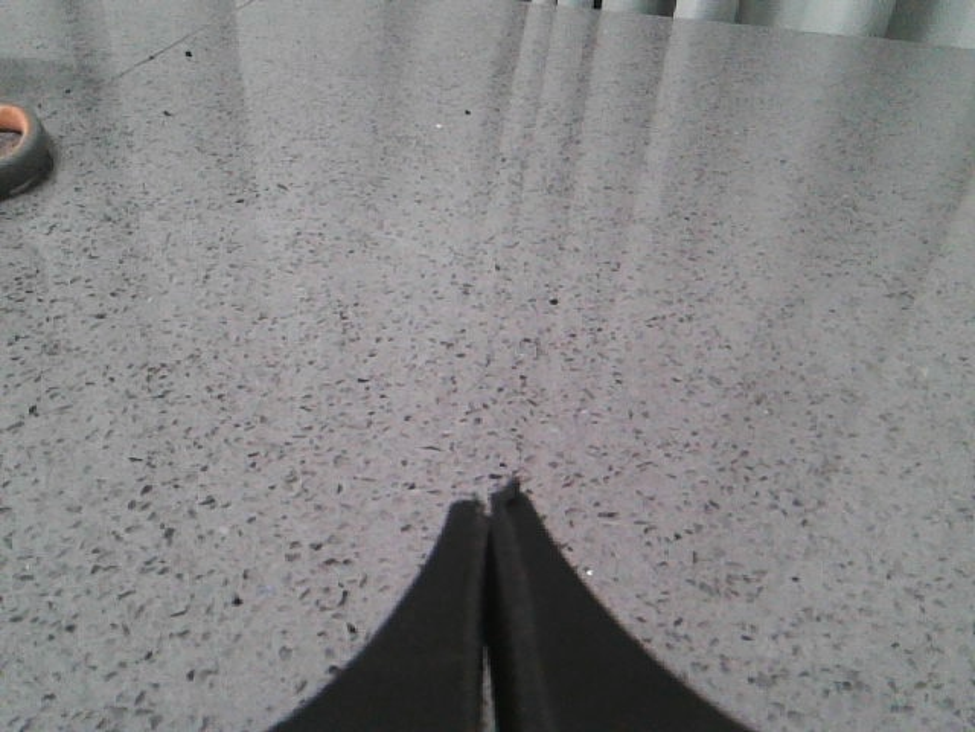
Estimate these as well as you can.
Prompt: What is the separation between the fingertips and the scissors at (19, 145), in cm? Round it. Leave out the unit.
Response: 27

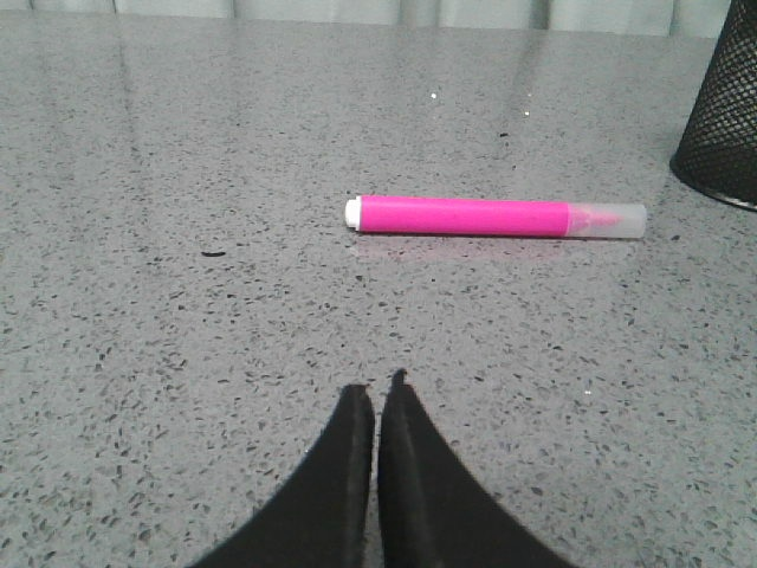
Prompt: What is the separation between the fingertips and the pen, in cm? Round it. Leave out the unit.
Response: 15

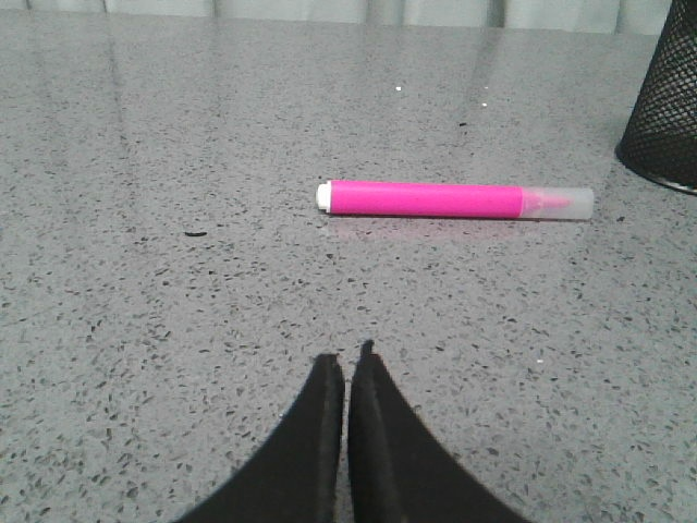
Prompt: What is the separation between the fingertips and the bin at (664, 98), in cm? Round it. Leave out the unit.
Response: 28

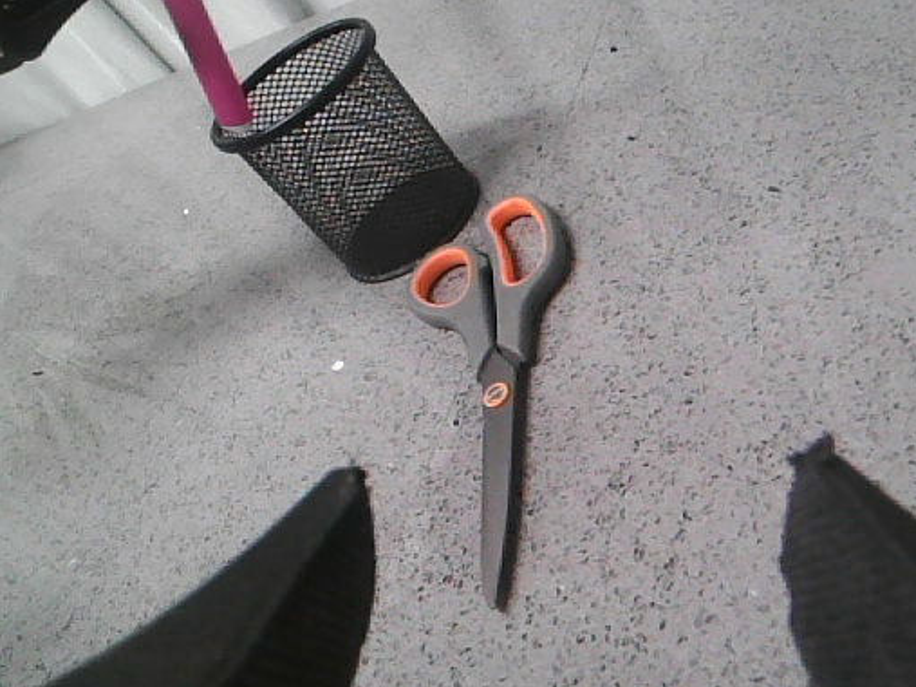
Prompt: What is the separation between the fingertips and the bin at (345, 143), in cm? Round it. Leave out the unit.
Response: 32

